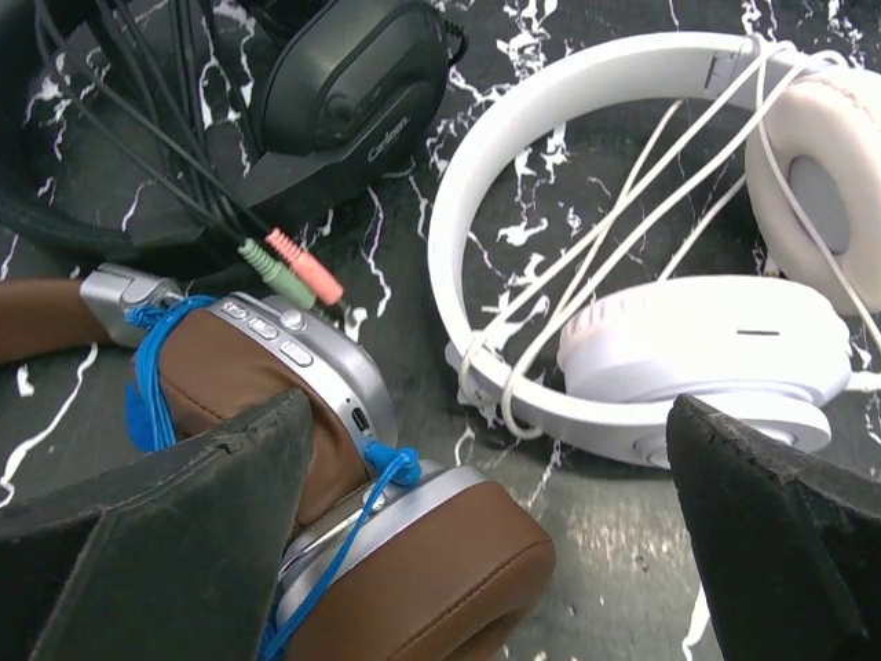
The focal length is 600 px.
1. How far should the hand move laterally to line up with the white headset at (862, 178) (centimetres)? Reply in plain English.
The side-to-side move that centers the gripper on the white headset at (862, 178) is 12.3 centimetres to the right.
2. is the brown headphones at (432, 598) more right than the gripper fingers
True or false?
false
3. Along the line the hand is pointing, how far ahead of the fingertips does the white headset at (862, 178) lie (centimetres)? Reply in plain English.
The approach depth from the fingertips to the white headset at (862, 178) is about 8.3 centimetres.
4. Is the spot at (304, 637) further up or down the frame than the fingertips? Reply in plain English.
In the frame, the spot at (304, 637) appears further down.
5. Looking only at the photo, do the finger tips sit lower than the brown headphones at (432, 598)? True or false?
False.
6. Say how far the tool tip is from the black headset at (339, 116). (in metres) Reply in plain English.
The distance from the fingertips to the black headset at (339, 116) is 0.107 metres.
